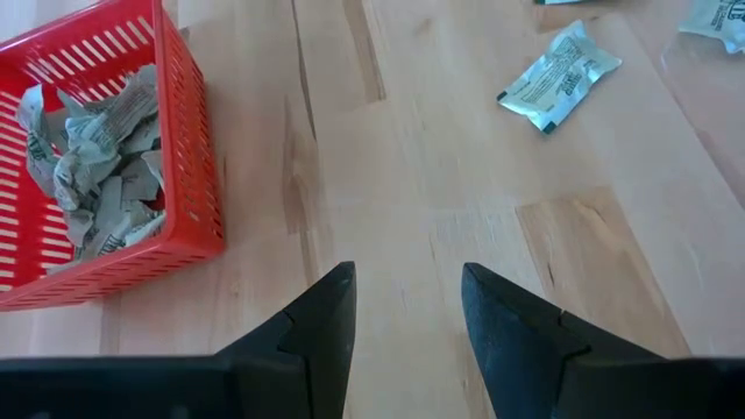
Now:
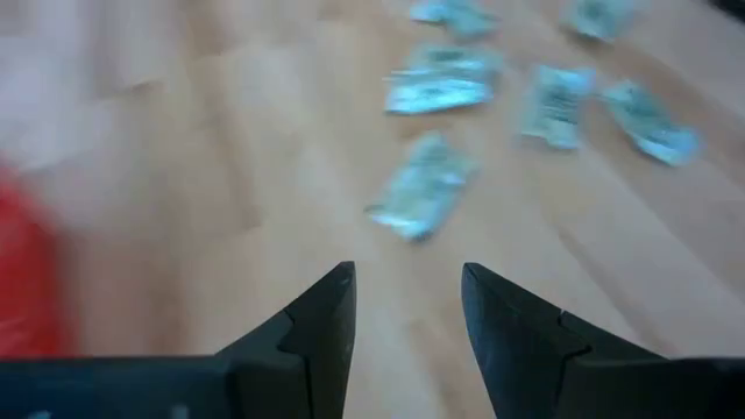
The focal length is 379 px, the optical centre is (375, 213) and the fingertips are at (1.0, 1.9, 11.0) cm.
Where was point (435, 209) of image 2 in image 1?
[566, 103]
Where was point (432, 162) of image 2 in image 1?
[570, 55]
